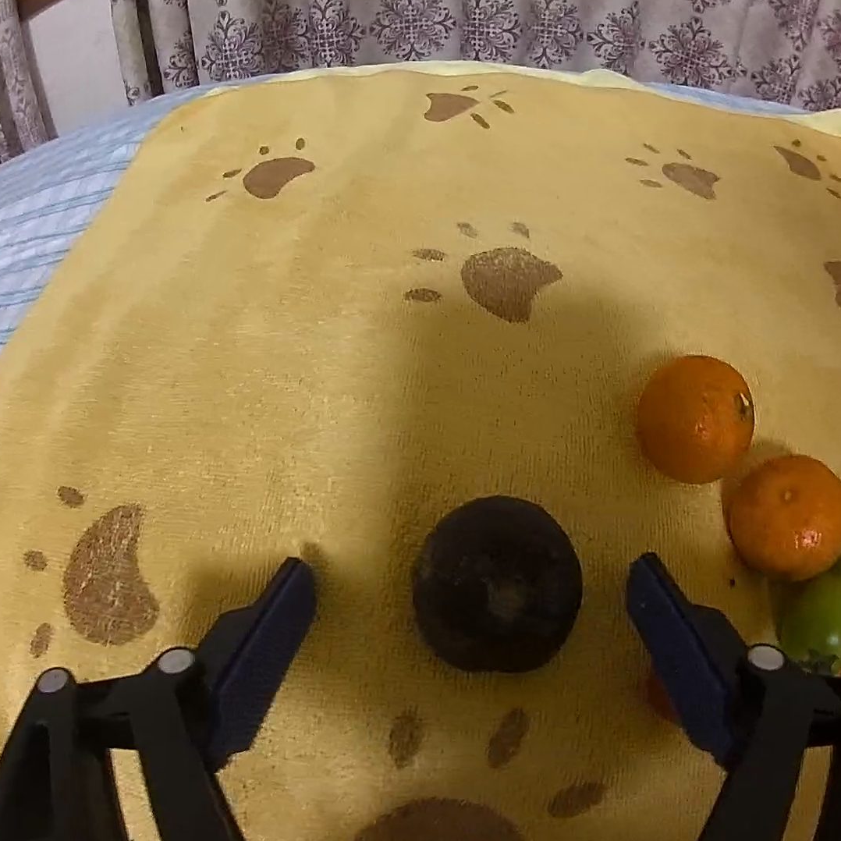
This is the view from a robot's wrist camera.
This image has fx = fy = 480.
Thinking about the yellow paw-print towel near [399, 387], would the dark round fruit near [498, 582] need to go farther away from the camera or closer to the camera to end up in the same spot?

farther

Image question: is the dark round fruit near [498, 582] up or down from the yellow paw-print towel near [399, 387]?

down

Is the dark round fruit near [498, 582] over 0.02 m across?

yes

